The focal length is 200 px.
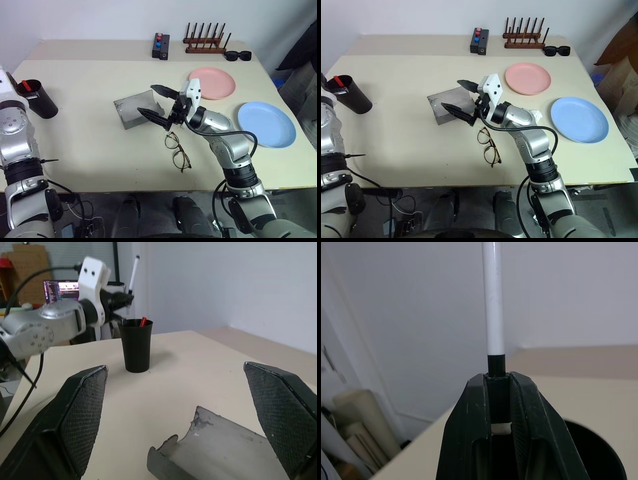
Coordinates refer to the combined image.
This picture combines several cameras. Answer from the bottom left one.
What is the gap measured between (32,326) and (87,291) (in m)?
0.112

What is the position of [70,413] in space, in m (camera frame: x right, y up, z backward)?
(-0.027, -0.017, -0.061)

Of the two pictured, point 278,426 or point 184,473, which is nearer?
point 278,426

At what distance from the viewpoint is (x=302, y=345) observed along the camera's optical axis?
1.975 ft

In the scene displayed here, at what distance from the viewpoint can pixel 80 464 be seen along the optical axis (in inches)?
2.65

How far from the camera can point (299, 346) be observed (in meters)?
0.610

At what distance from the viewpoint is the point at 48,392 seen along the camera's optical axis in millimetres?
377

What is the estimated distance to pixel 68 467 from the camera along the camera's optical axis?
0.203 ft

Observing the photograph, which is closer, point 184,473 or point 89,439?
point 89,439

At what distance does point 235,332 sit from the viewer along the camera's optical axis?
2.538ft

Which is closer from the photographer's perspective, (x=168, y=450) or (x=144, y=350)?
(x=168, y=450)

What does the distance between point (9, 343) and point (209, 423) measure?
0.289 m

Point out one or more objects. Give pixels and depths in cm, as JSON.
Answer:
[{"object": "red-capped marker", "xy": [143, 321], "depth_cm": 46.7}, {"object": "dark cup", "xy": [138, 344], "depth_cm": 42.8}]

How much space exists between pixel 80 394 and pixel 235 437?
0.240 meters

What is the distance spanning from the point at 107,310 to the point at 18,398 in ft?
0.768

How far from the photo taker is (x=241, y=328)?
2.618 feet

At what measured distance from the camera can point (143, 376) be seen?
1.466 ft

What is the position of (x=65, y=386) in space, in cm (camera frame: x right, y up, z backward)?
(-3.3, -1.0, -7.0)
